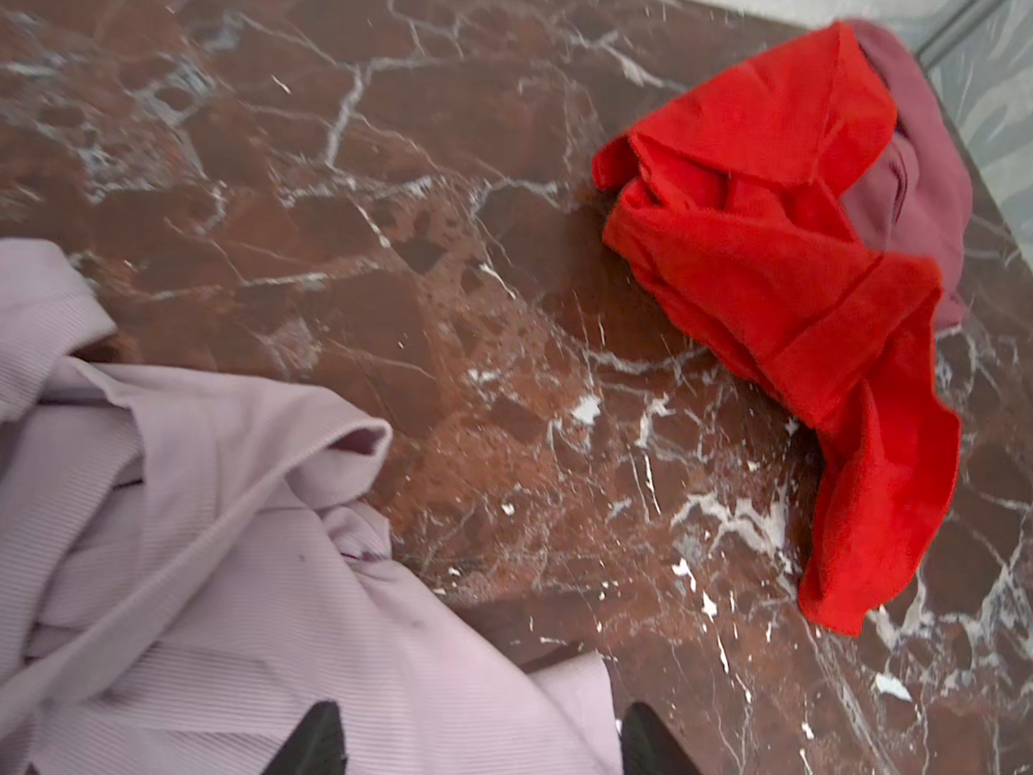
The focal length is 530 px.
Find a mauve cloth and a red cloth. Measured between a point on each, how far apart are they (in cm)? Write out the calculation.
Mauve cloth: at (62, 564), depth ≈ 18.7 cm
Red cloth: at (733, 168), depth ≈ 32.3 cm
Offset across the image ≈ 35.5 cm
Depth offset = 32.3 - 18.7 = 13.6 cm
Total distance = √(offset across the image² + depth offset²) = √(35.5² + 13.6²) = 38.0 cm
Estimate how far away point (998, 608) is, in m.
0.374
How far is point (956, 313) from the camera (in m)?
0.410
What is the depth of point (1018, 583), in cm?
38.9
